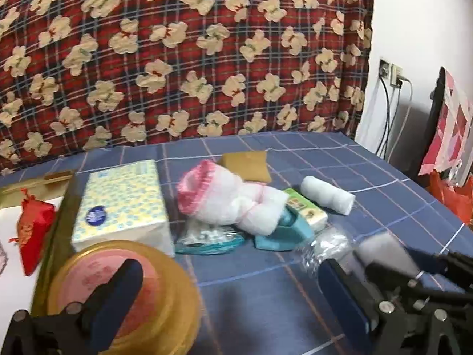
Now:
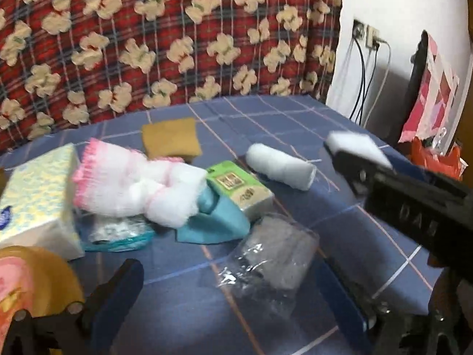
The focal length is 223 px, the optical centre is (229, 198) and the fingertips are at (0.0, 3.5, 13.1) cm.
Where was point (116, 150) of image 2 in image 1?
[227, 173]
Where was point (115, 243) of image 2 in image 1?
[208, 246]
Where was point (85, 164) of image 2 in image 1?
[205, 178]
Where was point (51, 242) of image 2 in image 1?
[151, 241]
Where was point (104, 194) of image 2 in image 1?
[215, 204]
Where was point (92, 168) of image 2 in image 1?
[209, 182]
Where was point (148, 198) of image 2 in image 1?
[245, 211]
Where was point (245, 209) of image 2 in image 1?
[310, 225]
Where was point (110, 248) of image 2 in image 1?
[201, 250]
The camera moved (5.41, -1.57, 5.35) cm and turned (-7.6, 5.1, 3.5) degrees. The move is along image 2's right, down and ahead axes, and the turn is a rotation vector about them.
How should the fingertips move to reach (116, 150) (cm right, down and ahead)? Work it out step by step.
Same point in image 1: (227, 173)
Lens distortion: too large to triangulate
Depth by eye ≈ 13.4 cm
Right of the camera ≈ -7.6 cm
Down from the camera ≈ -3.3 cm
Offset = (right, down, depth) - fingertips = (-7.6, -3.3, 13.4) - (0.0, 3.5, 13.1) = (-7.6, -6.8, 0.3) cm
Would closing now pinch that exact spot? no
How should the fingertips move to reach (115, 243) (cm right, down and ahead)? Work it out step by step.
Same point in image 1: (208, 246)
Lens distortion: too large to triangulate
Depth by eye ≈ 16.1 cm
Right of the camera ≈ -9.3 cm
Down from the camera ≈ 3.6 cm
Offset = (right, down, depth) - fingertips = (-9.3, 3.6, 16.1) - (0.0, 3.5, 13.1) = (-9.3, 0.1, 3.0) cm
Would closing now pinch that exact spot? no
